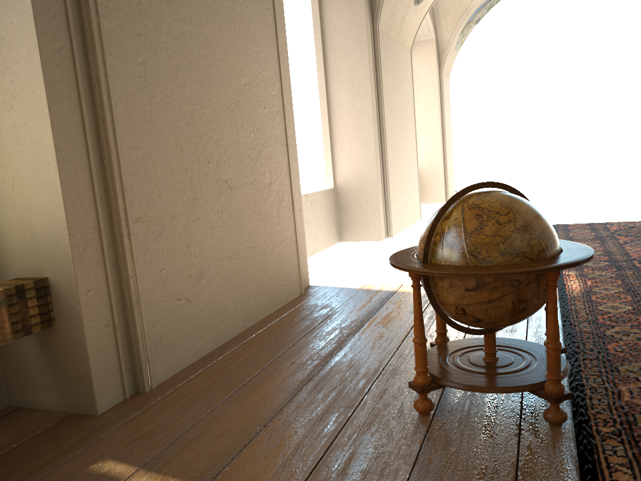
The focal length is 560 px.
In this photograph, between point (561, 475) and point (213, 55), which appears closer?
point (561, 475)

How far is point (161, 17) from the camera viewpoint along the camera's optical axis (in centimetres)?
466

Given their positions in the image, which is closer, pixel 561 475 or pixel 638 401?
pixel 561 475

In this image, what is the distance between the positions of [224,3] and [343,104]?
18.4 ft

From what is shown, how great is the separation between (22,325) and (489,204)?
3170 millimetres

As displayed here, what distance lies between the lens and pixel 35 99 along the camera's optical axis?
3702 millimetres

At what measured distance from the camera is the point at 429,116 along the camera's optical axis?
18.1m

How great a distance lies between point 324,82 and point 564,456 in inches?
364

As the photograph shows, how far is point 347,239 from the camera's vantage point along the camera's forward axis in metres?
11.5

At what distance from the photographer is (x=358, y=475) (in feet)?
9.74

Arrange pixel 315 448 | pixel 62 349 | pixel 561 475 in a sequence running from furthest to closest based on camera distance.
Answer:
pixel 62 349
pixel 315 448
pixel 561 475

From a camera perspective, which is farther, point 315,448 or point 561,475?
point 315,448

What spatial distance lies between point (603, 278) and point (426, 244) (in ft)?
13.5

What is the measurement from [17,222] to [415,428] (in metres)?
3.09

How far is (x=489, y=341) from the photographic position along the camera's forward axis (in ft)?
12.2

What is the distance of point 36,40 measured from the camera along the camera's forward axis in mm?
3613

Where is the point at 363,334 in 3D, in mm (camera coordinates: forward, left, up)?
(5340, -413, -794)

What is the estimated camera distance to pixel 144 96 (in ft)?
14.6

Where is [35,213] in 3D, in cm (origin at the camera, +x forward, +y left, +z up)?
(389, 199, 27)

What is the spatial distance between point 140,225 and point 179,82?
54.6 inches

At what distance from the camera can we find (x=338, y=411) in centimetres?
374

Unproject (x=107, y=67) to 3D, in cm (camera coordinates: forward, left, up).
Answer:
(404, 155, 134)

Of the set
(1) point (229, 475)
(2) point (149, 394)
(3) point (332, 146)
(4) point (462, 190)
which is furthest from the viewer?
(3) point (332, 146)
